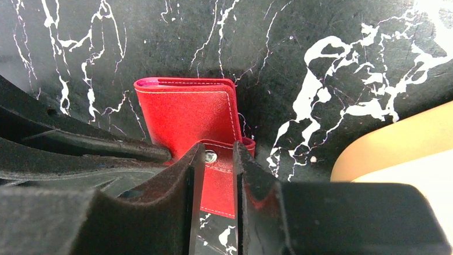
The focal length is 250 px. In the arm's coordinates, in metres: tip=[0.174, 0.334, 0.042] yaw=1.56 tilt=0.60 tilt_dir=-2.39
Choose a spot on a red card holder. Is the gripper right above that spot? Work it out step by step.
Red card holder: at (187, 104)
Where the gripper would land: (224, 140)
Offset right in the picture ≈ -0.023 m
Offset up in the picture ≈ 0.022 m
Picture right, in the arm's axes = (cos(yaw), sin(yaw)) = (cos(1.56), sin(1.56)) = (0.011, 1.000)
Picture up, in the arm's axes = (-sin(yaw), cos(yaw)) = (-1.000, 0.011)
Move = offset right × picture right + offset up × picture up = -0.023 × (0.011, 1.000) + 0.022 × (-1.000, 0.011) = (-0.022, -0.023) m
Target = tip + move = (0.174, 0.334) + (-0.022, -0.023) = (0.152, 0.311) m
Distance to move = √((-0.022)² + (-0.023)²) = 0.032 m
Lined up (within 0.02 m)? 0.032 ≥ 0.02, so no
